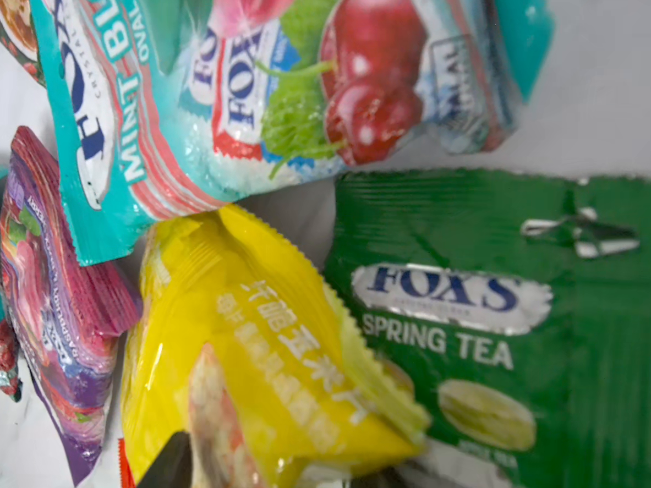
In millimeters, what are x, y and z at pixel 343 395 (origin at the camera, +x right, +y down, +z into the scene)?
(3, 30, 80)

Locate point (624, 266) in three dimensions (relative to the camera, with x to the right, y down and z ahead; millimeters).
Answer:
(54, 4, 79)

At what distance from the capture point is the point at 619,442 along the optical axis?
2.99 inches

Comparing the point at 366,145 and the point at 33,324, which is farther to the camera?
the point at 33,324

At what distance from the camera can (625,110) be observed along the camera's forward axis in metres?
0.087

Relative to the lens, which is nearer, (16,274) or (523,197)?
(523,197)

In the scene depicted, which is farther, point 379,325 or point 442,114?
point 379,325

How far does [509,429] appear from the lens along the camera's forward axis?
0.277 feet

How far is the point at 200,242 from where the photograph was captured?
10.3cm

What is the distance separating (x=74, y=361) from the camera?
5.94 inches

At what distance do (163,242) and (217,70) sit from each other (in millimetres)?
55

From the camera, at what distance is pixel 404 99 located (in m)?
0.071

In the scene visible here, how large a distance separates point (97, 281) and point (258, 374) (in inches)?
3.90

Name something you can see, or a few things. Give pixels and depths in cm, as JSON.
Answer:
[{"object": "packets", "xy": [267, 356], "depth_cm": 8.4}]

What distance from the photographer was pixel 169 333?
96 millimetres

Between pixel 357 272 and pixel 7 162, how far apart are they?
262 mm

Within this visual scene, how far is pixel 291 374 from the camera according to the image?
3.23 inches
